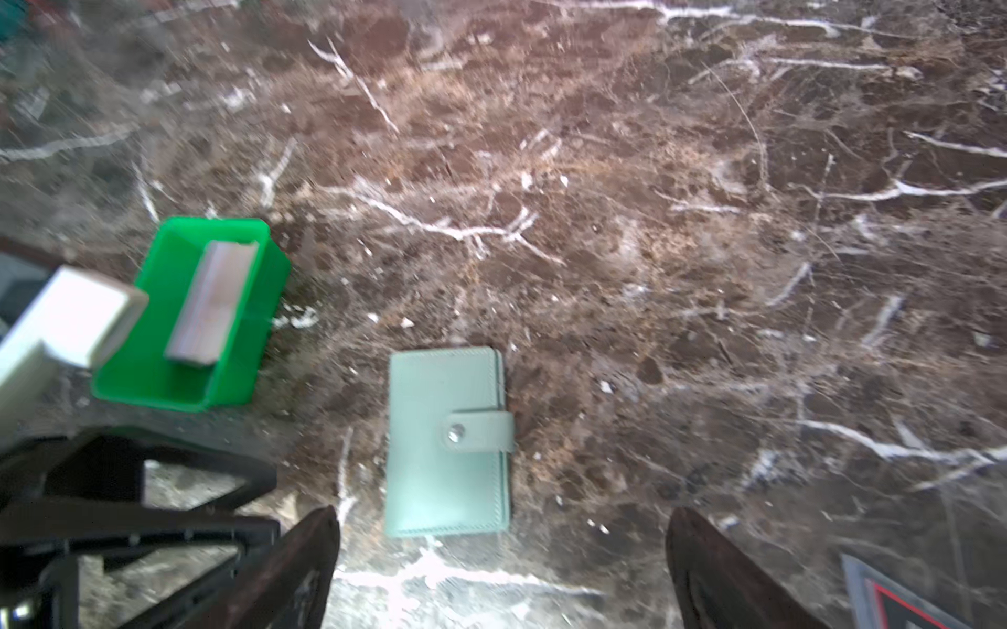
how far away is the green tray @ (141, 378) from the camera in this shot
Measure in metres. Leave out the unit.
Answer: 0.259
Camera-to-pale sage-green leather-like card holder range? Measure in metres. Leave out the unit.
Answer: 0.228
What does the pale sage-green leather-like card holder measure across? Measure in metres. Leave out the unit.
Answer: 0.080
